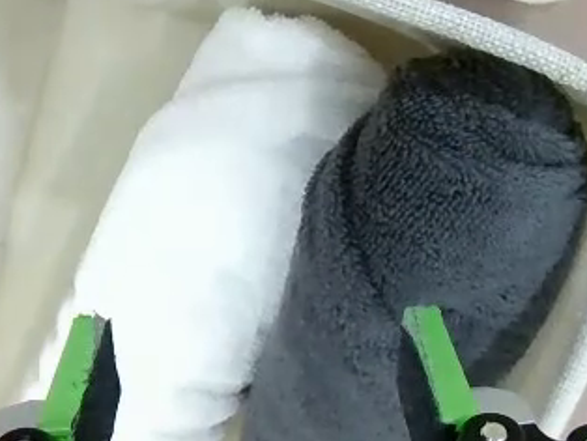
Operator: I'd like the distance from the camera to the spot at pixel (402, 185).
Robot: 175 millimetres.
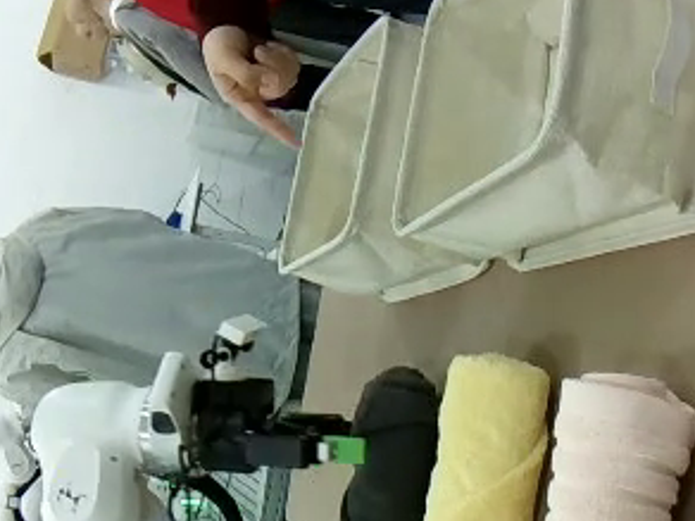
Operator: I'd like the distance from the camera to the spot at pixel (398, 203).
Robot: 700 millimetres.
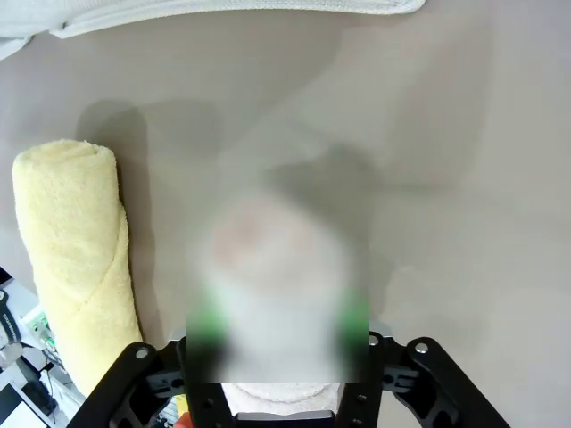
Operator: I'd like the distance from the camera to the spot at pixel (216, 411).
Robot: 77 millimetres.
